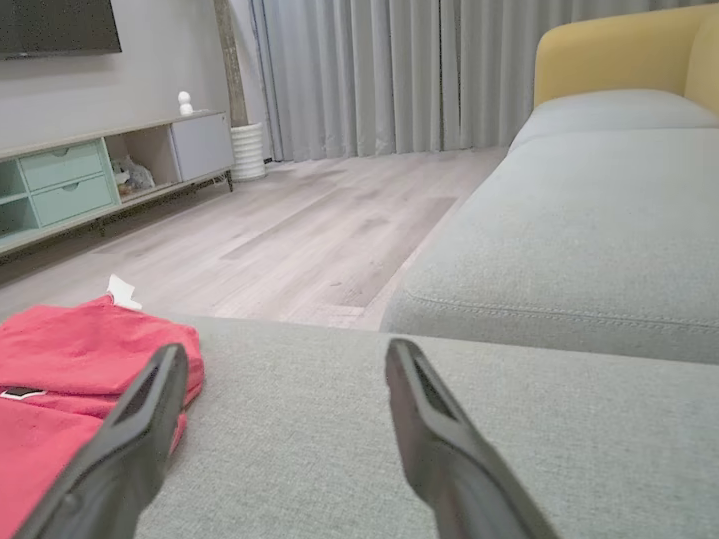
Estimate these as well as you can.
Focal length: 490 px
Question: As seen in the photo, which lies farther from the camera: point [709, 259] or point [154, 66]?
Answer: Point [154, 66].

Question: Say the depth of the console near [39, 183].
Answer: About 193 cm.

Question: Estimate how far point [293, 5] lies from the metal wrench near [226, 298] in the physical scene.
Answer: I can't answer that: there isn't a metal wrench in the photo.

